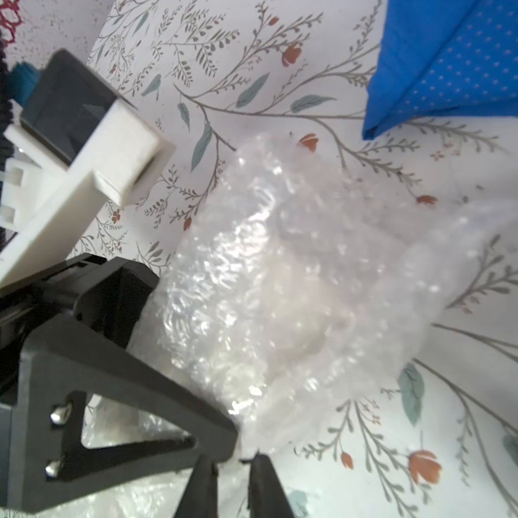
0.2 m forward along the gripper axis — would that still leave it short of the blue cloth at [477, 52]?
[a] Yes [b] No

b

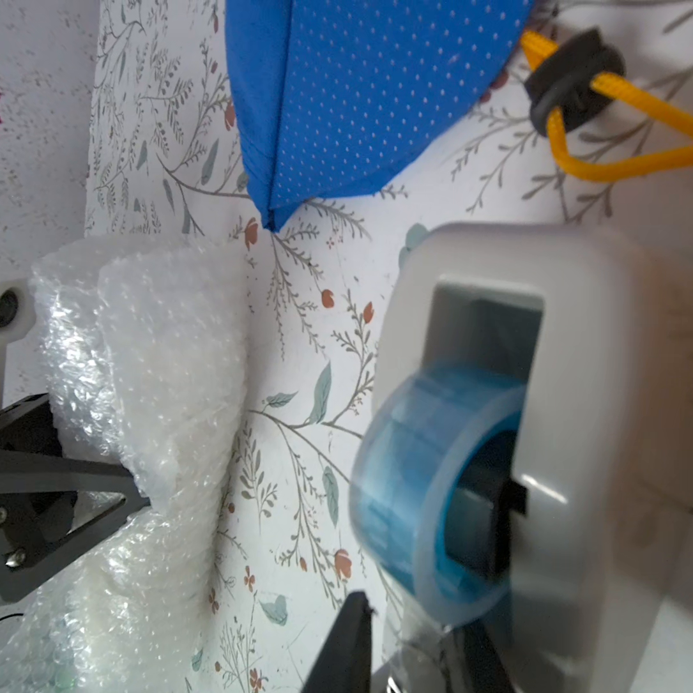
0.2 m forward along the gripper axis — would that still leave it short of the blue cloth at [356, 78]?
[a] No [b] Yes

a

